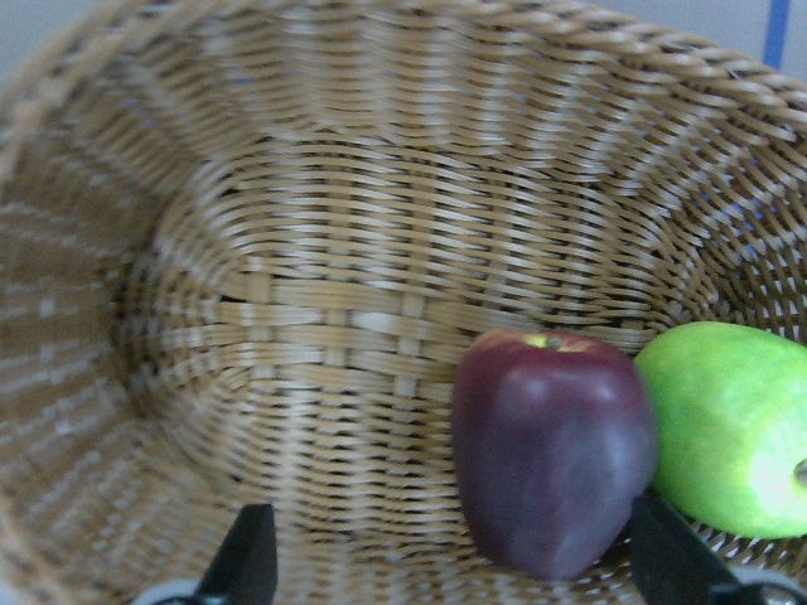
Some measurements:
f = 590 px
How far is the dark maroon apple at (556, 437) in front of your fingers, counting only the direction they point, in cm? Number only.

2.9

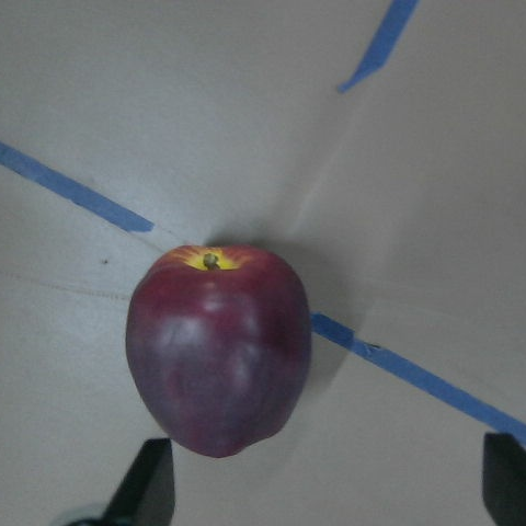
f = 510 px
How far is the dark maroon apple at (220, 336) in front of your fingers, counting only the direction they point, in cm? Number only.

3.1

